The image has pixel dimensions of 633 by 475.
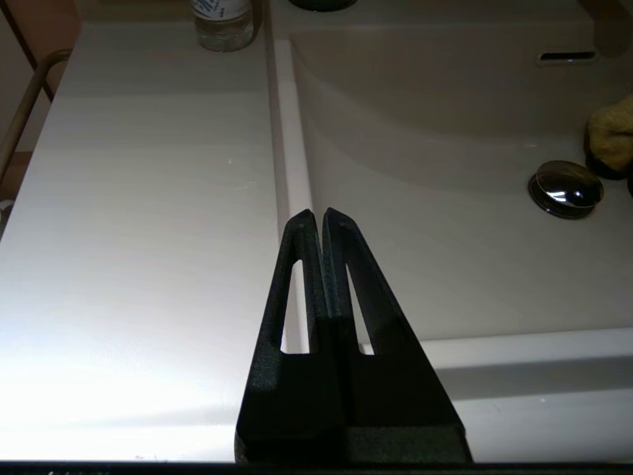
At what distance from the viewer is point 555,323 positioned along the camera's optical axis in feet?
1.28

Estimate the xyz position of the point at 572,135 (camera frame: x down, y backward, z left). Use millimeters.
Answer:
(-127, -560, -318)

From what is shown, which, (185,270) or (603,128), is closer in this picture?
(185,270)

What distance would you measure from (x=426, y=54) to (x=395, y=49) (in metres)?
0.04

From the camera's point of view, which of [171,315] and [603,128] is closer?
[171,315]

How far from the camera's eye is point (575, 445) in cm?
28.1

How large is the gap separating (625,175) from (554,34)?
0.601 ft

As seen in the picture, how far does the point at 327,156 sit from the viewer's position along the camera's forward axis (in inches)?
17.87

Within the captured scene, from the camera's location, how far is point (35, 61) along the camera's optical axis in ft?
2.06

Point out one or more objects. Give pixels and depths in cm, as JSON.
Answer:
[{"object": "plug", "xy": [566, 189], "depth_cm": 48.5}, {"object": "counter", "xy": [134, 231], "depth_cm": 38.5}]

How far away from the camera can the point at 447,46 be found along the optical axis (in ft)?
1.62

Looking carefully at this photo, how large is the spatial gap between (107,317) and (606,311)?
0.44 metres

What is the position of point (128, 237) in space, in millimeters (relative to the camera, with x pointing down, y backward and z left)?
(0, -381, 174)

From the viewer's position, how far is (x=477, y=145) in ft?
1.79

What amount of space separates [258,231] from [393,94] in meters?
0.26

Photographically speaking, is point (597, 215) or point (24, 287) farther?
point (597, 215)

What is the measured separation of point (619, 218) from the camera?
47.6 cm

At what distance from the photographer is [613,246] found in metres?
0.45
